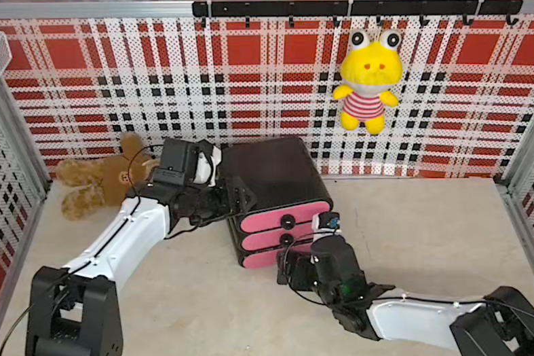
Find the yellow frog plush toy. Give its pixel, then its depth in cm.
(370, 66), 93.7 cm
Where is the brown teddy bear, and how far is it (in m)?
(93, 185), 1.148 m
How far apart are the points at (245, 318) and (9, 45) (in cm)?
68.0
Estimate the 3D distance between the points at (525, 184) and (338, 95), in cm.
57.1
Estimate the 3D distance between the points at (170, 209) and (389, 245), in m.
0.584
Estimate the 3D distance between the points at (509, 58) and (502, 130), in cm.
19.8
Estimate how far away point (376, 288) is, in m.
0.757
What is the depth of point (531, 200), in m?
1.217
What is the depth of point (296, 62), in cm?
105.5
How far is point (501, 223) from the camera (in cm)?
117.3
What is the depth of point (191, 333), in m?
0.987
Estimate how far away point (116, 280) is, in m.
0.575
